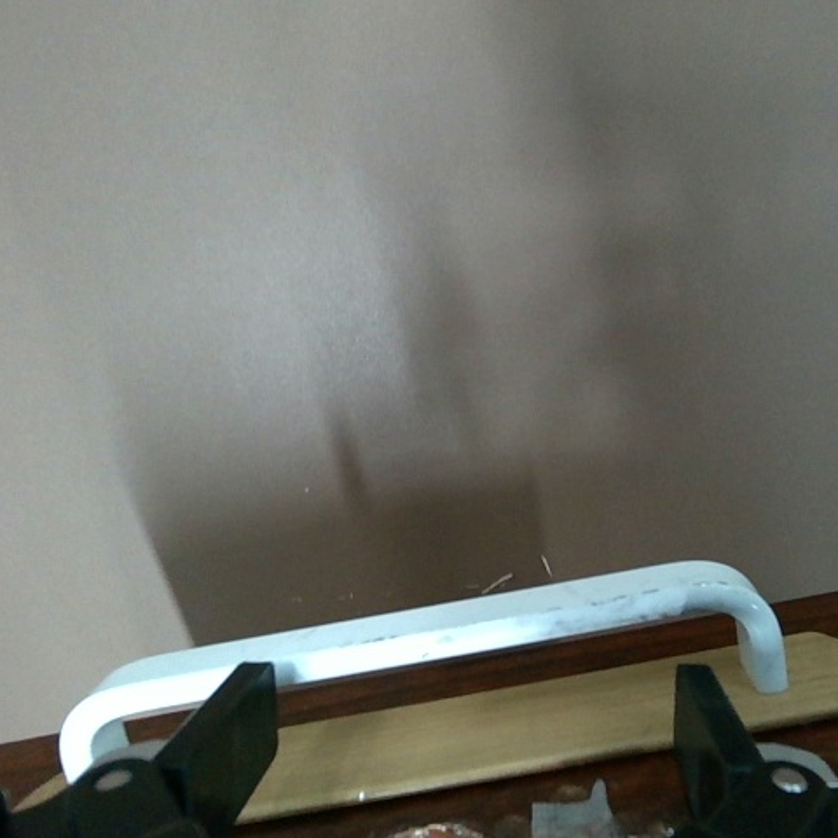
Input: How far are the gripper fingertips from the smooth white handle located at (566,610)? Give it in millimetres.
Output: 33 mm
